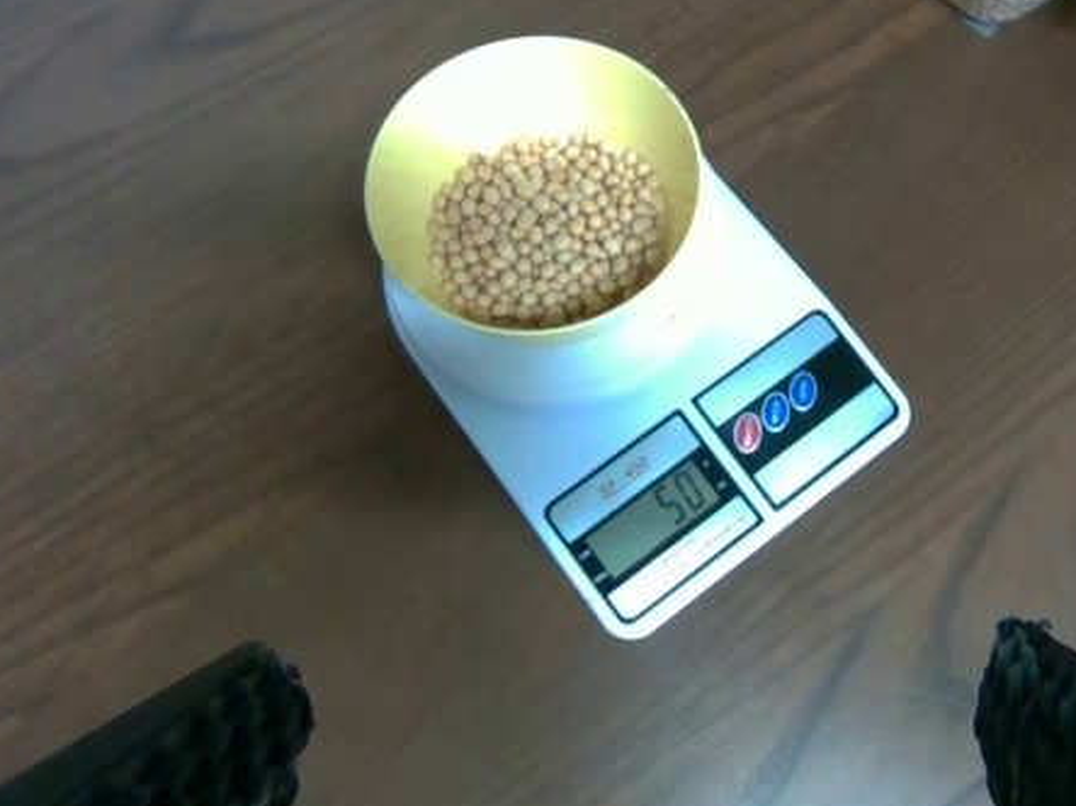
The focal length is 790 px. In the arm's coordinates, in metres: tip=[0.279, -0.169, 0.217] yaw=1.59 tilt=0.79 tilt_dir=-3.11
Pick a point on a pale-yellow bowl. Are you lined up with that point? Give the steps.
Pale-yellow bowl: pixel (406, 149)
Where the gripper would land if lowered straight down: (638, 681)
Error right in the picture ~ -0.087 m
Error up in the picture ~ 0.186 m
Picture right, in the arm's axes = (cos(yaw), sin(yaw)) = (cos(1.59), sin(1.59)) = (-0.019, 1.000)
Picture up, in the arm's axes = (-sin(yaw), cos(yaw)) = (-1.000, -0.019)
Move = error right * picture right + error up * picture up = -0.087 * (-0.019, 1.000) + 0.186 * (-1.000, -0.019) = (-0.184, -0.091) m
Target = tip + move = (0.279, -0.169) + (-0.184, -0.091) = (0.095, -0.260) m
Length of the move = sqrt((-0.184)**2 + (-0.091)**2) = 0.205 m
Lined up (within 0.02 m)? 0.205 >= 0.02, so no
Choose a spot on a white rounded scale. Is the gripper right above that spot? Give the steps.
White rounded scale: pixel (795, 270)
Where the gripper would land if lowered straight down: (638, 681)
Error right in the picture ~ 0.064 m
Error up in the picture ~ 0.166 m
Picture right, in the arm's axes = (cos(yaw), sin(yaw)) = (cos(1.59), sin(1.59)) = (-0.019, 1.000)
Picture up, in the arm's axes = (-sin(yaw), cos(yaw)) = (-1.000, -0.019)
Move = error right * picture right + error up * picture up = 0.064 * (-0.019, 1.000) + 0.166 * (-1.000, -0.019) = (-0.167, 0.061) m
Target = tip + move = (0.279, -0.169) + (-0.167, 0.061) = (0.112, -0.108) m
Length of the move = sqrt((-0.167)**2 + 0.061**2) = 0.178 m
Lined up (within 0.02 m)? 0.178 >= 0.02, so no
